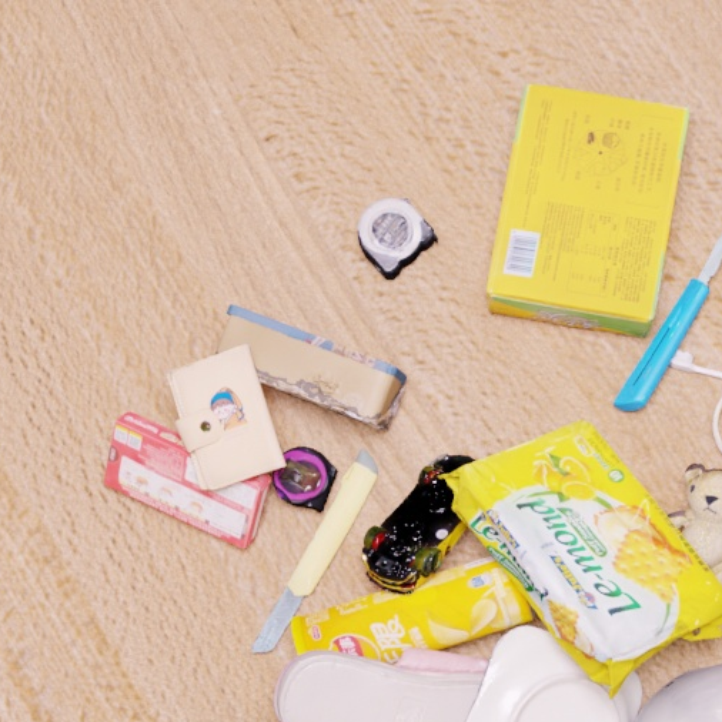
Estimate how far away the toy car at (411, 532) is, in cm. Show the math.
Opposite edges: (474, 459), (368, 578)
Physical size parallel to the image plane ≈ 14.5 cm
Size in pixels = √((474 − 368)² + (578 − 459)²) = 159 px
Focal length ≈ 1310 px
Distance from the camera = focal length × physical size / size in pixels = 1310 × 14.5 / 159 = 119.5 cm
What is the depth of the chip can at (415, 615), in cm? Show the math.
Opposite edges: (297, 653), (519, 582)
Physical size parallel to the image plane ≈ 21.1 cm
Size in pixels = √((519 − 297)² + (653 − 582)²) = 233 px
Distance from the camera = focal length × physical size / size in pixels = 1310 × 21.1 / 233 = 118.6 cm
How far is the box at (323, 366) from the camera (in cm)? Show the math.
Opposite edges: (222, 332), (399, 402)
Physical size parallel to the image plane ≈ 17.6 cm
Size in pixels = √((399 − 222)² + (402 − 332)²) = 190 px
Distance from the camera = focal length × physical size / size in pixels = 1310 × 17.6 / 190 = 121.3 cm
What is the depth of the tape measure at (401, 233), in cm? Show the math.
Opposite edges: (367, 207), (414, 260)
Physical size parallel to the image plane ≈ 6.8 cm
Size in pixels = √((414 − 367)² + (260 − 207)²) = 71 px
Distance from the camera = focal length × physical size / size in pixels = 1310 × 6.8 / 71 = 125.5 cm
